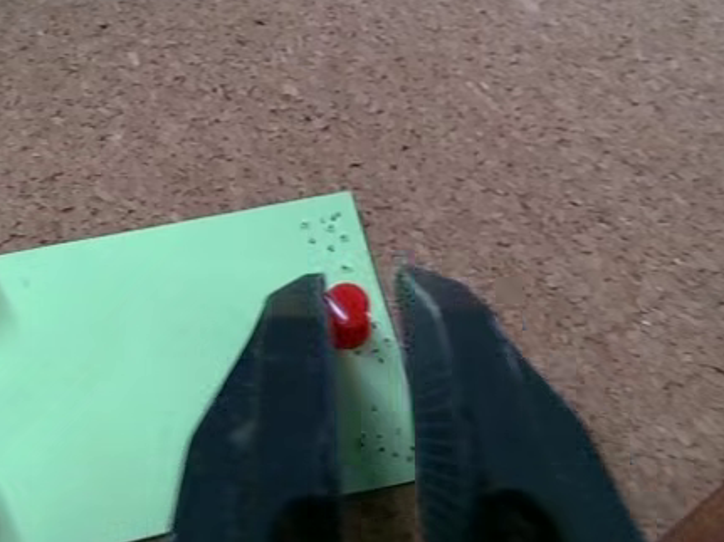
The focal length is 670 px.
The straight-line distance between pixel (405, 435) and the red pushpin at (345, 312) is 2.0 cm.
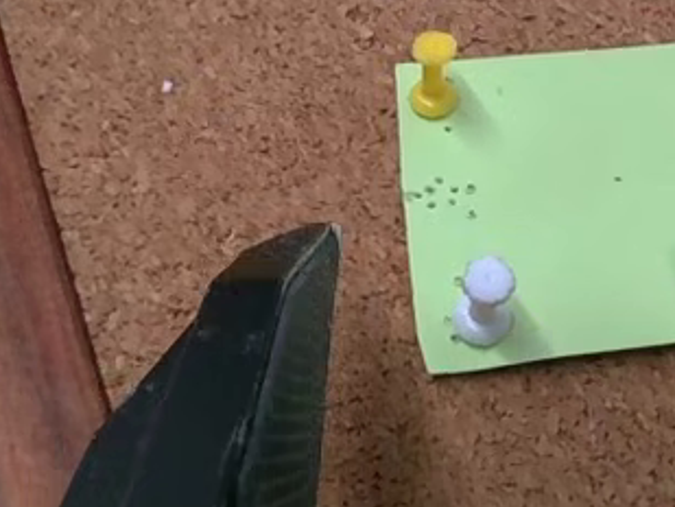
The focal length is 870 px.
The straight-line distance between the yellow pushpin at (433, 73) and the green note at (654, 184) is 3.7 cm.
